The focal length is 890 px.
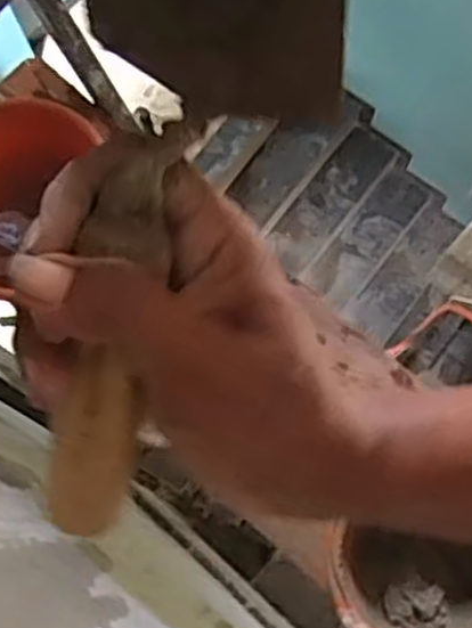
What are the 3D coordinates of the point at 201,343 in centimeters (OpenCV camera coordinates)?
(-1.0, 0.8, 26.2)

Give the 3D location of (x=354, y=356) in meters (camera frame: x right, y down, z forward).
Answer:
(0.174, 0.060, 1.319)

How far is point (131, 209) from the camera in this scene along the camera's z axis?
266 millimetres

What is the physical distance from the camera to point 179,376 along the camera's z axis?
0.854ft

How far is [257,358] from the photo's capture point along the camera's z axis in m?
0.268

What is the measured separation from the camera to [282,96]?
0.272 metres

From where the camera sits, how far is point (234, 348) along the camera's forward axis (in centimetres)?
26.6

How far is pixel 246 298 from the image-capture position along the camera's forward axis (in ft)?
0.895

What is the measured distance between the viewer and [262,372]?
269 mm

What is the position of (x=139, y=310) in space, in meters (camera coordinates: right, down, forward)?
(-0.028, -0.001, 0.259)

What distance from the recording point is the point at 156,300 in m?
0.263

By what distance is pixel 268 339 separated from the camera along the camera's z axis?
27.0 centimetres
